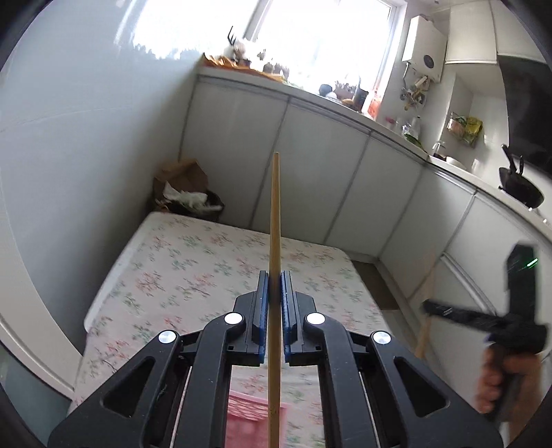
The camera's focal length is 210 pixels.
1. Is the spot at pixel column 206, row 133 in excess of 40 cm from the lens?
Yes.
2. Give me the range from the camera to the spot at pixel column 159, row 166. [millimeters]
676
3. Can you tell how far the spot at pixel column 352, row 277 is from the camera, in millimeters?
541
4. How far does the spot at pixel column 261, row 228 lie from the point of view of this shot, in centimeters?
106.0
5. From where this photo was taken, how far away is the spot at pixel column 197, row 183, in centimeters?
75.0
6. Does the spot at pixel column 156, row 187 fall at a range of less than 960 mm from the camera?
Yes.
